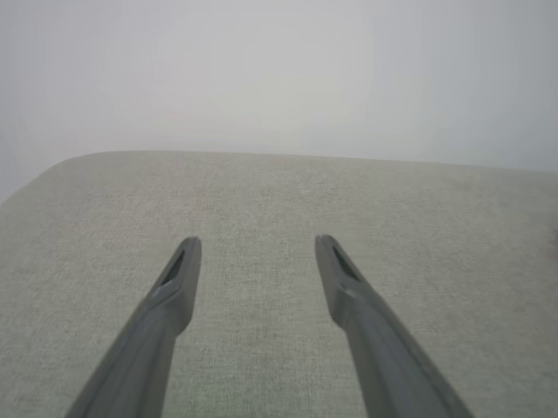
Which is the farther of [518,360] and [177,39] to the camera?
[177,39]

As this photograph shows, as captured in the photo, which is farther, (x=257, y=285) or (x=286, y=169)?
(x=286, y=169)

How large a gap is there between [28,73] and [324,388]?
67.4 centimetres

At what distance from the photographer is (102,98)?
511 mm

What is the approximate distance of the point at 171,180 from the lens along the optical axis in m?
0.345

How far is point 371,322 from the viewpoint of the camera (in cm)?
7.1

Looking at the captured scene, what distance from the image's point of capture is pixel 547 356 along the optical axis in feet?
0.639

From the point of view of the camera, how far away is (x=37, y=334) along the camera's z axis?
183 millimetres

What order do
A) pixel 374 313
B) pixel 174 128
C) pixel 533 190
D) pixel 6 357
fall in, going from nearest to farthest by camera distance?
pixel 374 313, pixel 6 357, pixel 533 190, pixel 174 128

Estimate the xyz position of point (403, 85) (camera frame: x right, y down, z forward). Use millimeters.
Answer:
(231, -231, 538)

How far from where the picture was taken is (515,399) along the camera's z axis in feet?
0.574

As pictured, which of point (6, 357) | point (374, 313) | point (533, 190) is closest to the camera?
point (374, 313)

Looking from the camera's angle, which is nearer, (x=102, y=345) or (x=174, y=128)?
(x=102, y=345)

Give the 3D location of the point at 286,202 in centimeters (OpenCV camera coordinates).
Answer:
(0.8, -0.8, 31.1)

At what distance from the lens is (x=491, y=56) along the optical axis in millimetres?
516

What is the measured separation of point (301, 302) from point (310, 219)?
96 mm

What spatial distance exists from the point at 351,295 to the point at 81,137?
0.662 m

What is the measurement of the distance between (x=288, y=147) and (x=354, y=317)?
541 millimetres

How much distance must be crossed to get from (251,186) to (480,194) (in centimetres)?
27.2

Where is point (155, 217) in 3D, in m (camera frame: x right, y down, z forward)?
(-0.125, 0.008, 0.284)

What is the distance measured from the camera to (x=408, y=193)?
34.0cm

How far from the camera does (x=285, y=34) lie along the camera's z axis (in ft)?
1.534

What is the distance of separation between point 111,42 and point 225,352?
20.81 inches
